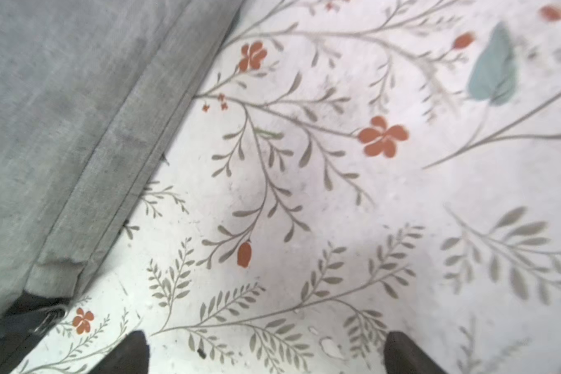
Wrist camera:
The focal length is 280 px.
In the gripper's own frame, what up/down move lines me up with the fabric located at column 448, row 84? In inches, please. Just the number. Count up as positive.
2.9

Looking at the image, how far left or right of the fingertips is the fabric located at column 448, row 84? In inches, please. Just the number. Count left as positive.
-3.0

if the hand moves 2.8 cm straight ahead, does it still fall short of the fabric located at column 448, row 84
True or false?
true

